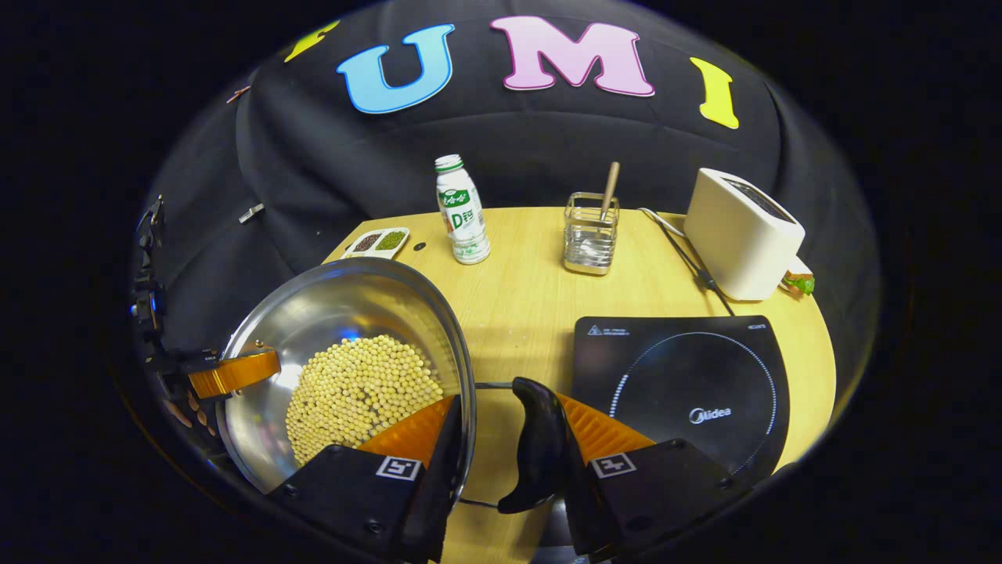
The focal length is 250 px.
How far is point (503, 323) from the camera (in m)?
0.332
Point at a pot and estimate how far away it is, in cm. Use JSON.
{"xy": [344, 313], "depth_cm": 21.5}
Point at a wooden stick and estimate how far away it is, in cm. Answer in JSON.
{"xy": [610, 182], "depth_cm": 34.7}
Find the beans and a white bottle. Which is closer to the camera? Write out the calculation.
Beans: pixel (360, 392), depth ~ 18.2 cm
White bottle: pixel (460, 207), depth ~ 35.3 cm
Depths: 18.2 < 35.3
Answer: beans
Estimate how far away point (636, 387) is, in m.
0.188
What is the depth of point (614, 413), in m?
0.175
